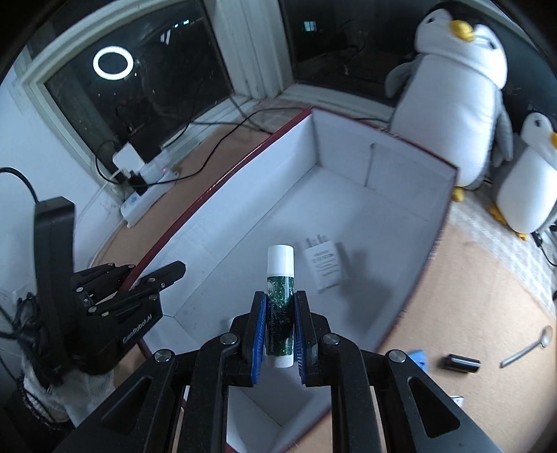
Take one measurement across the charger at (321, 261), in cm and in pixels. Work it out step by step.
True size ≈ 3.4 cm
Edges: (308, 267), (338, 255)
Size in the image = sqrt((338 - 308)^2 + (267 - 255)^2) = 32 px
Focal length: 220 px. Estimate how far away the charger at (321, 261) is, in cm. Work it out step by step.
Depth = focal length * true size / size in the image = 220 * 3.4 / 32 = 23.4 cm
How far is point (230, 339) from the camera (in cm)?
7.5
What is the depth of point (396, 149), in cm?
19.3
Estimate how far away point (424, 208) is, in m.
0.225
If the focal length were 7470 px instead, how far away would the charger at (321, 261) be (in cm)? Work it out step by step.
Depth = focal length * true size / size in the image = 7470 * 3.4 / 32 = 793.7 cm
